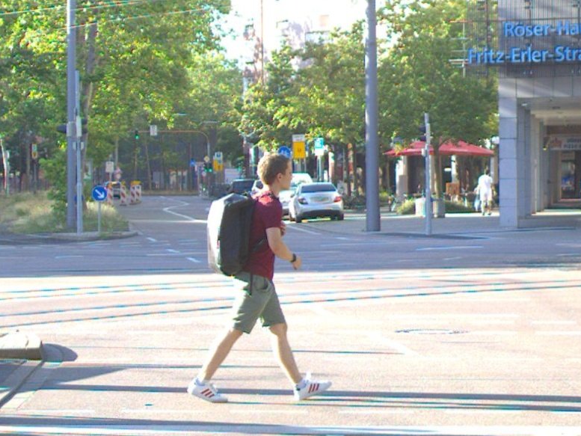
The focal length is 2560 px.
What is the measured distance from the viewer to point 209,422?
53.2ft

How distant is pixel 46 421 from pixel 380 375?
14.9 ft

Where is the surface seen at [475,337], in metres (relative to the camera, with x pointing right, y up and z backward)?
(1.82, -1.17, -25.17)

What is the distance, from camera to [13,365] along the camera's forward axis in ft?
68.9

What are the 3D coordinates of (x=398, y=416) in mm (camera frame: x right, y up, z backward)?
(709, -1289, -16739)

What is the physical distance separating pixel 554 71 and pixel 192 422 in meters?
60.9

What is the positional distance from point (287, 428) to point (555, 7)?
2421 inches

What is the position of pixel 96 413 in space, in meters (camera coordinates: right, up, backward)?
(-1.26, -1.27, -16.77)

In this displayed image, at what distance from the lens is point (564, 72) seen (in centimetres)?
7626

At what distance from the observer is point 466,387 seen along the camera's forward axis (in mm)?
19072

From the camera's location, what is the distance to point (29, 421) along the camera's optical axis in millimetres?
16092

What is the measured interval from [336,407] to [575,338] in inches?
313

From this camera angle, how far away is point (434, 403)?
1772cm

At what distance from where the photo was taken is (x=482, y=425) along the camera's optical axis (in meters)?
16.1

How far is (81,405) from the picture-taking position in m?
17.4

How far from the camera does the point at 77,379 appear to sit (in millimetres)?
19698
